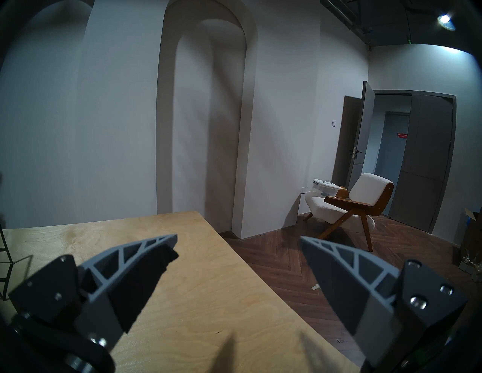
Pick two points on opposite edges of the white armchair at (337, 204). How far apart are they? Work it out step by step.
Real span ≈ 77.9 cm
Edges: (305, 196), (379, 215)
Apparent span = √((379 - 305)² + (215 - 196)²) = 76 px
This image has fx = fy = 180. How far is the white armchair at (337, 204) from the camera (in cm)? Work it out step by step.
Distance from the camera = focal length · real span / apparent span = 180 · 77.9 / 76 = 184.5 cm
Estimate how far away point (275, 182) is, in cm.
194.2
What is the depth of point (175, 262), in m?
0.35
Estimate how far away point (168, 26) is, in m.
1.18
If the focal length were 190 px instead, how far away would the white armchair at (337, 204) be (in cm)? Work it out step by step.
Distance from the camera = focal length · real span / apparent span = 190 · 77.9 / 76 = 194.8 cm
